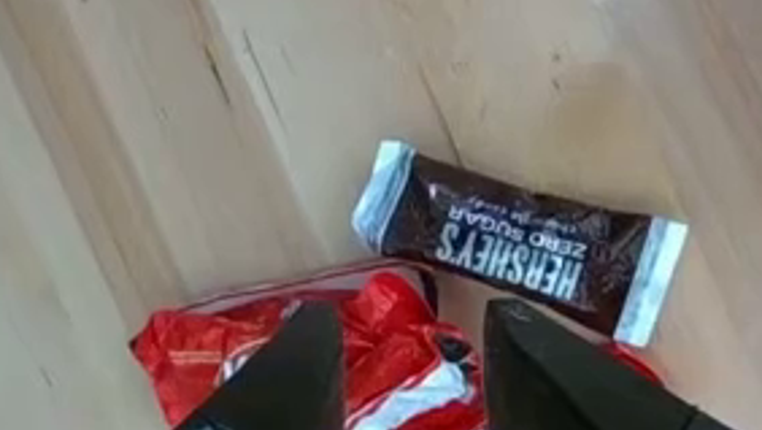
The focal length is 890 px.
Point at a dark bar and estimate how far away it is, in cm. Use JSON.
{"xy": [530, 244], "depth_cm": 20.7}
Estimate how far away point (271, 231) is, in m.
0.245
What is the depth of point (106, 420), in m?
0.275
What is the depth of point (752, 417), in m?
0.208
